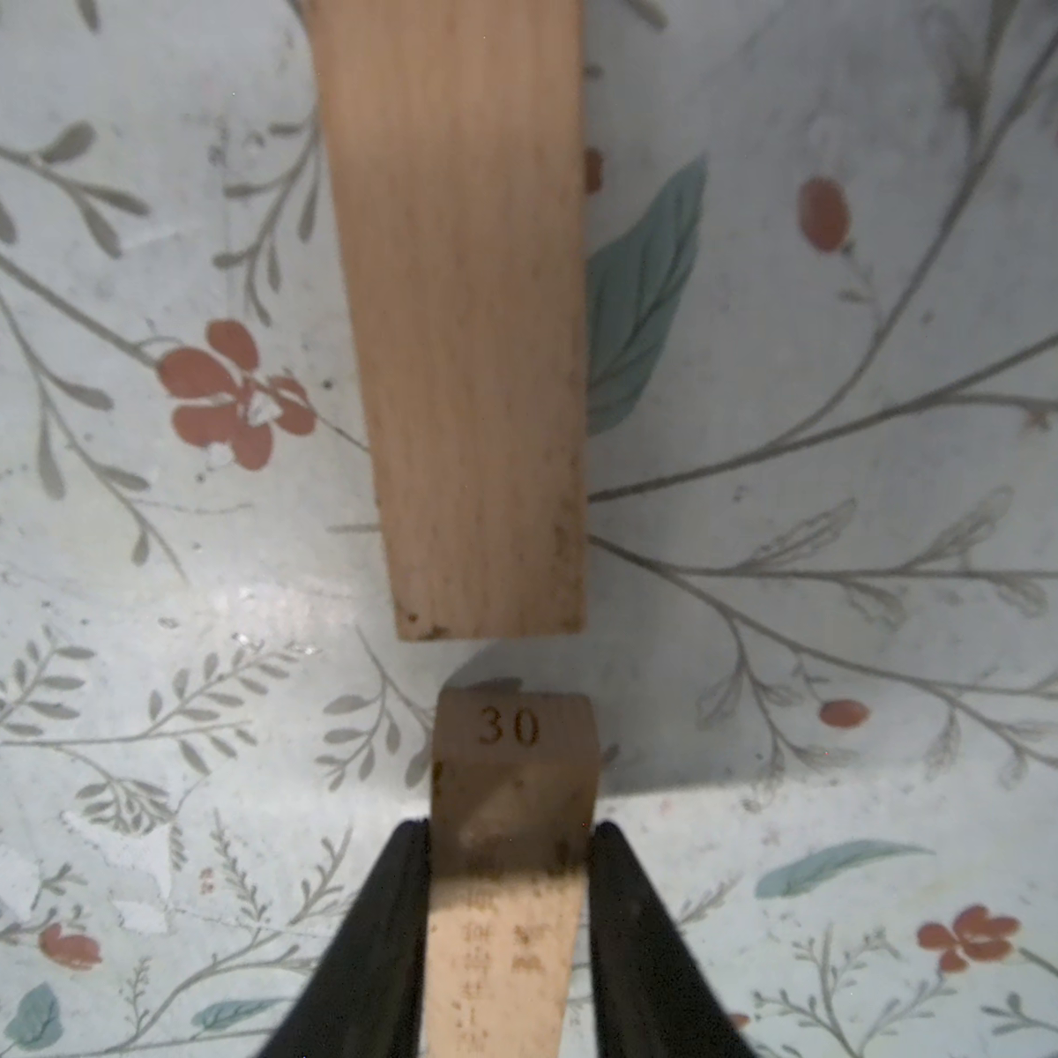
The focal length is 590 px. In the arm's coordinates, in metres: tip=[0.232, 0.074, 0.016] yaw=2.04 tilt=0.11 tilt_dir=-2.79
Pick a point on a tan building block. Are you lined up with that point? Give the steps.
Tan building block: pixel (513, 758)
Where the gripper would land: (517, 857)
Offset right in the image ≈ -0.001 m
Offset up in the image ≈ 0.023 m
Image right, in the arm's axes = (cos(yaw), sin(yaw)) = (cos(2.04), sin(2.04)) = (-0.452, 0.892)
Image up, in the arm's axes = (-sin(yaw), cos(yaw)) = (-0.892, -0.452)
Move = offset right × image right + offset up × image up = -0.001 × (-0.452, 0.892) + 0.023 × (-0.892, -0.452) = (-0.020, -0.011) m
Target = tip + move = (0.232, 0.074) + (-0.020, -0.011) = (0.212, 0.063) m
Distance to move = √((-0.020)² + (-0.011)²) = 0.023 m
Lined up (within 0.02 m)? 0.023 ≥ 0.02, so no
